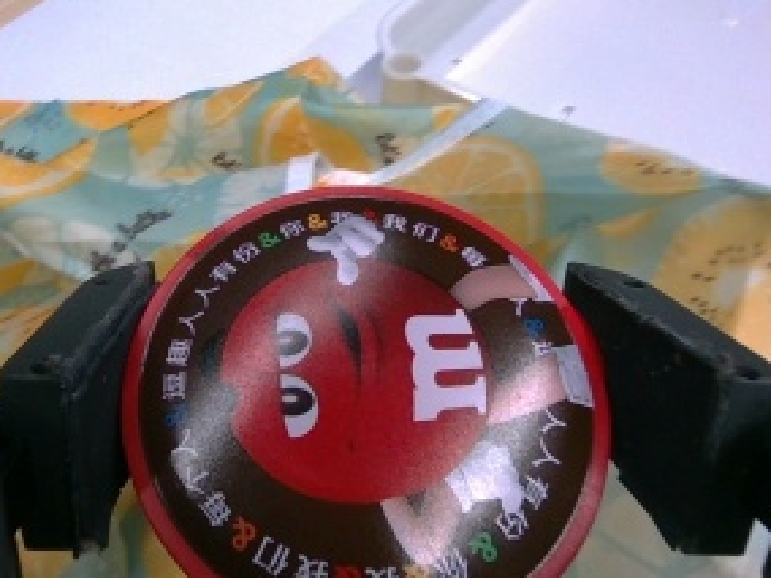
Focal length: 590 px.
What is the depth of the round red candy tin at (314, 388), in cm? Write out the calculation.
Real size: about 6.2 cm
Edge pixels: (126, 388), (601, 388)
Apparent size = 601 - 126 = 475 px
Distance from the camera = focal length * real size / apparent size = 590 * 6.2 / 475 = 7.7 cm
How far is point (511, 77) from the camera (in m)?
0.267
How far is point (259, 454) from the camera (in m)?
0.073
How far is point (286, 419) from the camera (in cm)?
7.4
